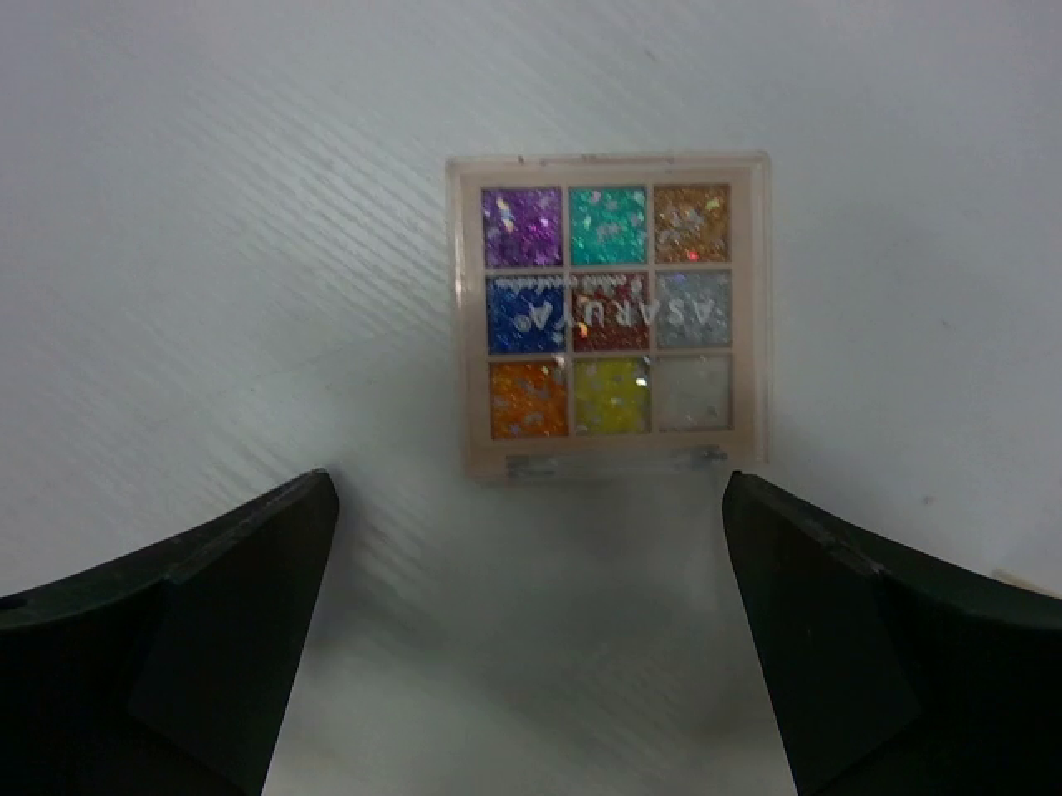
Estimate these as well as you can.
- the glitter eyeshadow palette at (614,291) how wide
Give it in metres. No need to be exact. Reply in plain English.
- The true width of the glitter eyeshadow palette at (614,291) is 0.07 metres.
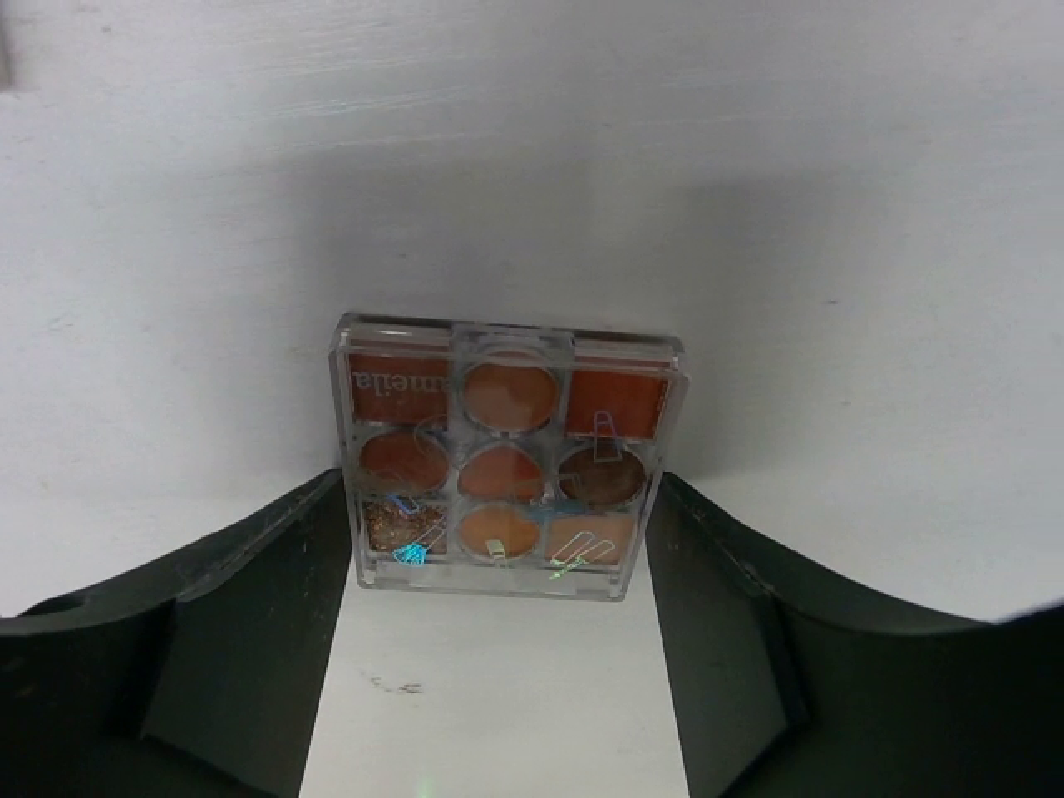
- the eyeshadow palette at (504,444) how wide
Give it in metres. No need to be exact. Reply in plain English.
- The true width of the eyeshadow palette at (504,444) is 0.07 metres.
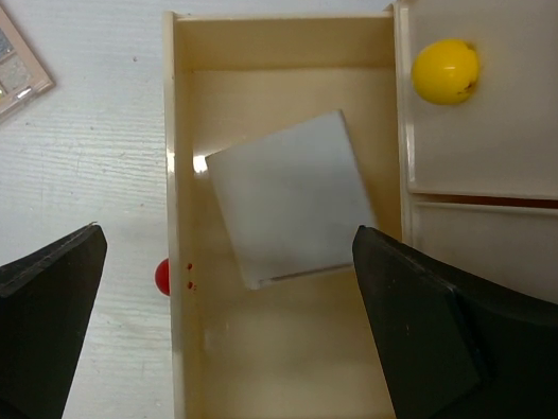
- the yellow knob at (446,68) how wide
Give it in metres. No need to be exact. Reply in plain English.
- The true width of the yellow knob at (446,68) is 0.02 metres.
